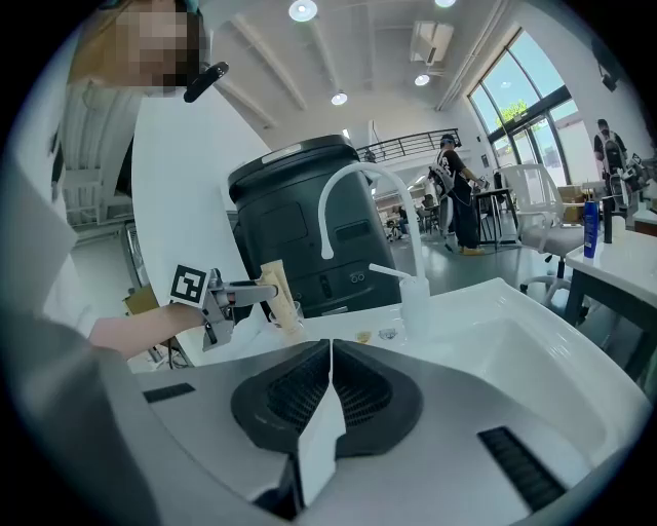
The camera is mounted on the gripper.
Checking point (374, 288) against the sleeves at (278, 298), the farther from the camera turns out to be point (374, 288).
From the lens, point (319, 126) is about four thousand two hundred seventy-eight millimetres away.
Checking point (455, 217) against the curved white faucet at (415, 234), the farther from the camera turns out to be point (455, 217).
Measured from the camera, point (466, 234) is one thousand six hundred forty-seven millimetres away.
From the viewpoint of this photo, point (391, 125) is three thousand nine hundred fifty-eight millimetres away.
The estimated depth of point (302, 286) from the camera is five hundred forty-seven millimetres.
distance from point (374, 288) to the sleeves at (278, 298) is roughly three hundred fifty-eight millimetres
